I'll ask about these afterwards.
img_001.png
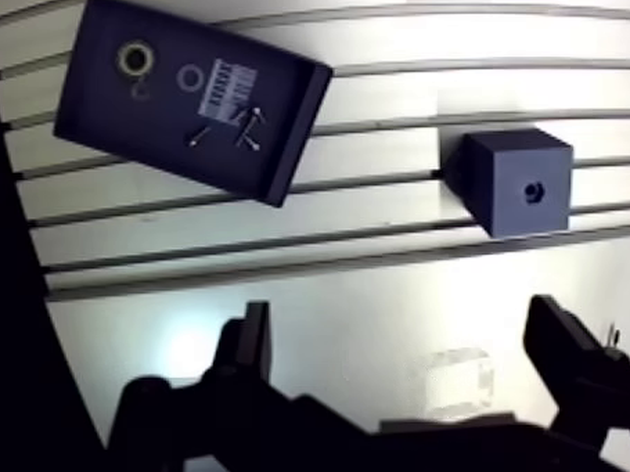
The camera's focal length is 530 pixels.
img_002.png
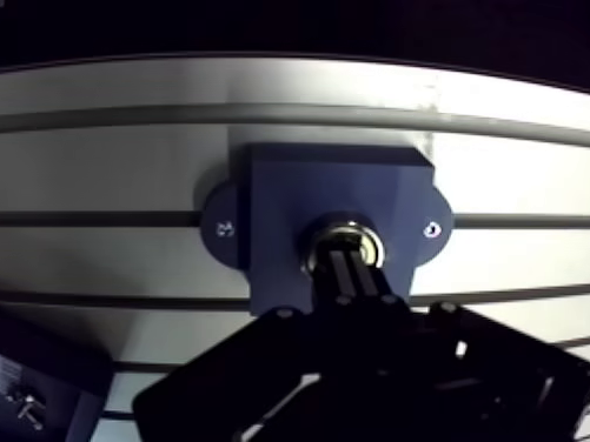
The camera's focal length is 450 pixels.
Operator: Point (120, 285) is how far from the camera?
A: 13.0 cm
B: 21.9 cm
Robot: B
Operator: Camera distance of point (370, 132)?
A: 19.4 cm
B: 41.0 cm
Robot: A
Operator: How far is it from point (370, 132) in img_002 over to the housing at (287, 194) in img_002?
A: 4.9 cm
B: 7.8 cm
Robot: A
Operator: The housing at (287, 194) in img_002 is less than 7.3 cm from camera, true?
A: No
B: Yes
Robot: A
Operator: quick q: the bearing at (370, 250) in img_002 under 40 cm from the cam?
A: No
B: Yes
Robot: B
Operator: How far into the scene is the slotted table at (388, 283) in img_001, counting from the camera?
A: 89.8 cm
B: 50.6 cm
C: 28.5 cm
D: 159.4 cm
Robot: B
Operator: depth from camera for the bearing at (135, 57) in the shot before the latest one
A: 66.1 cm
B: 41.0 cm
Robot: B
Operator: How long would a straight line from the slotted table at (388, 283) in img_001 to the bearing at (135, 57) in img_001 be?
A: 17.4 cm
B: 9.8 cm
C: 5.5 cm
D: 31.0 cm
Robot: D
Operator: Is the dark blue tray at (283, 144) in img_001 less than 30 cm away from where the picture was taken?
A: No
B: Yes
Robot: A
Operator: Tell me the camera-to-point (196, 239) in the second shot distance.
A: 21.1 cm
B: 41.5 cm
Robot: A
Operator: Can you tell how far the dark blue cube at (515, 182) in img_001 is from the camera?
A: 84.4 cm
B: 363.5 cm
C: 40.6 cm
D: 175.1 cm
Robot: C
